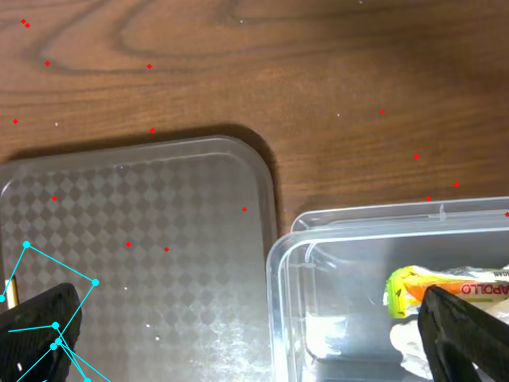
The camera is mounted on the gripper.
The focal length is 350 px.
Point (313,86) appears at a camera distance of 29 cm.
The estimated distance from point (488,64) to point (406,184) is 11 cm.
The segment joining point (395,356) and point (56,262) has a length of 32 cm.
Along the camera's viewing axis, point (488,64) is 27 cm out.
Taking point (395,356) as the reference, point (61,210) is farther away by 6 cm.
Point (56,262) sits 34 cm from the camera.
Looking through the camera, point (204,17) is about 30 cm away.
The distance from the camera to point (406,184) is 28 cm.
